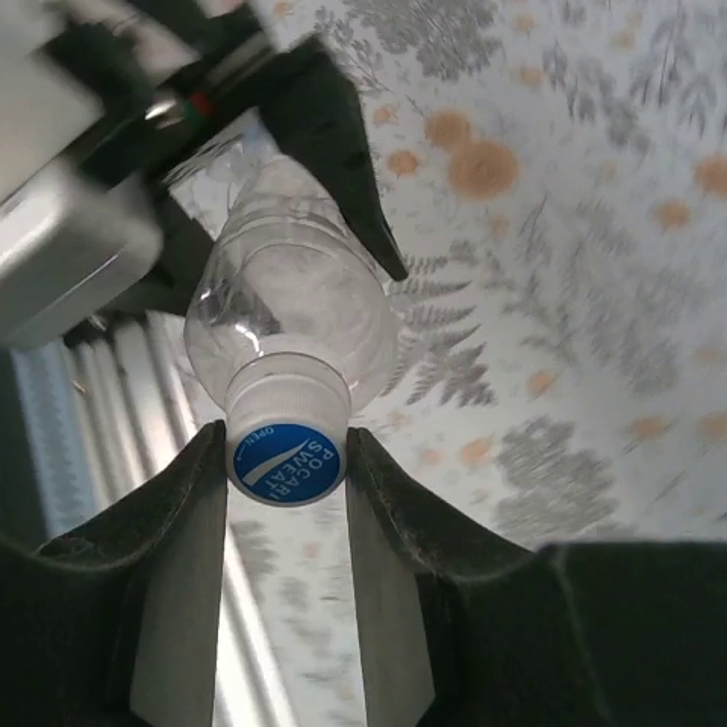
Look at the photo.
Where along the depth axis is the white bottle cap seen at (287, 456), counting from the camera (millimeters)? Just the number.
120

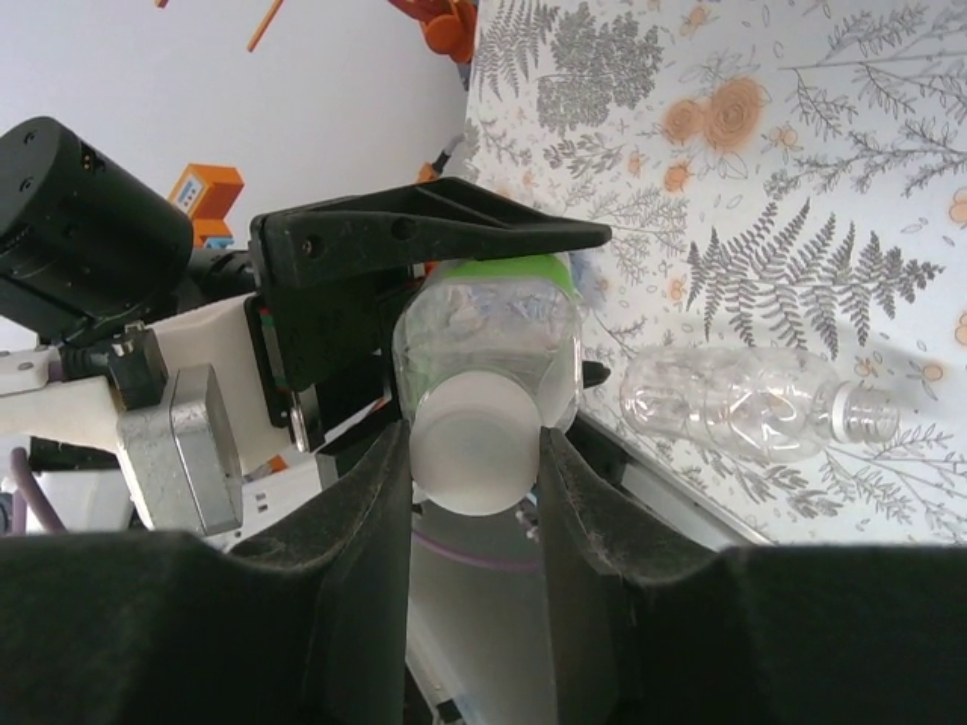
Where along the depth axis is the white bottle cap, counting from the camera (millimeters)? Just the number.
144

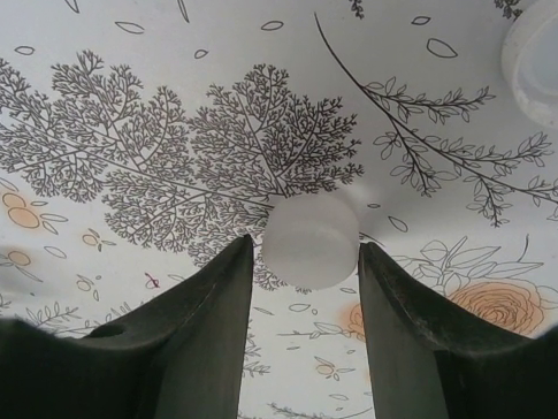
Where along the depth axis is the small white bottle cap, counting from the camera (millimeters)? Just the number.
137

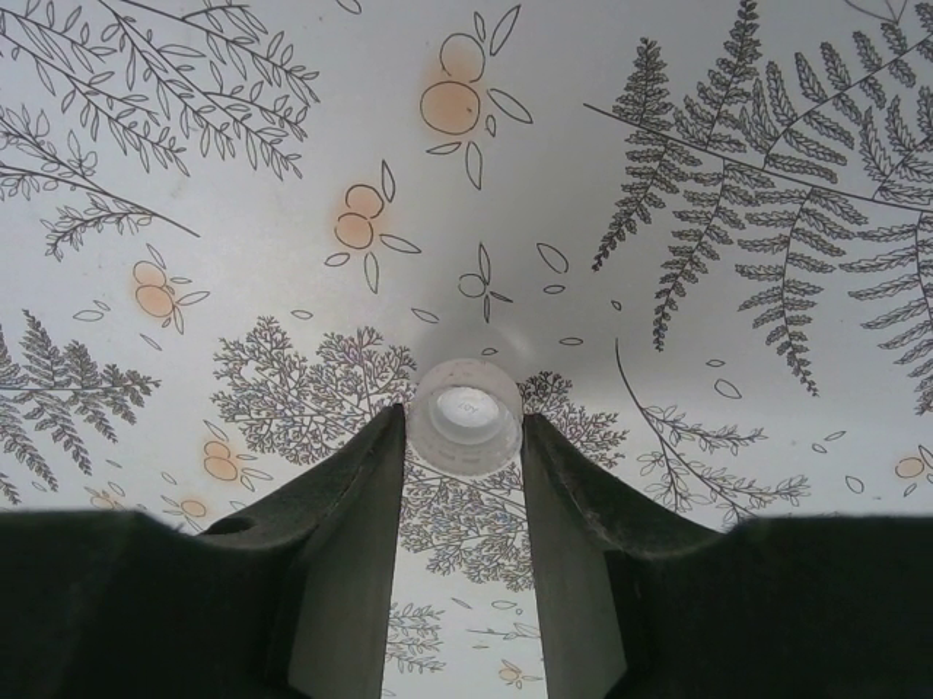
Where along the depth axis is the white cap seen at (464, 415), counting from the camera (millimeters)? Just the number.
147

